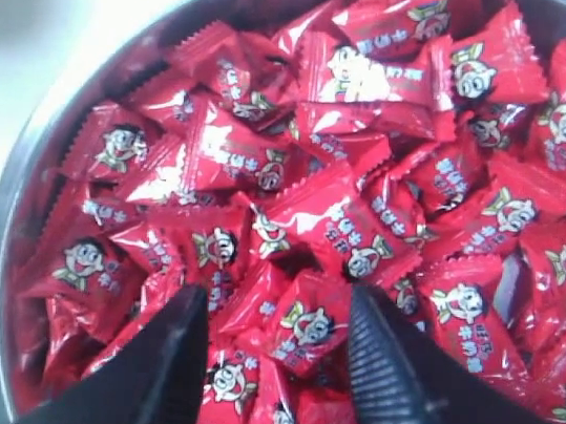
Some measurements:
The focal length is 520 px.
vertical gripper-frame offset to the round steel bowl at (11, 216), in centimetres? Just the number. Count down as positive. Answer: -0.6
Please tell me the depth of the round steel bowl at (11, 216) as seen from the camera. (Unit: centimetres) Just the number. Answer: 15.9
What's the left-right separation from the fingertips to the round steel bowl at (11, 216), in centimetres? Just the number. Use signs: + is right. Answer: -8.2
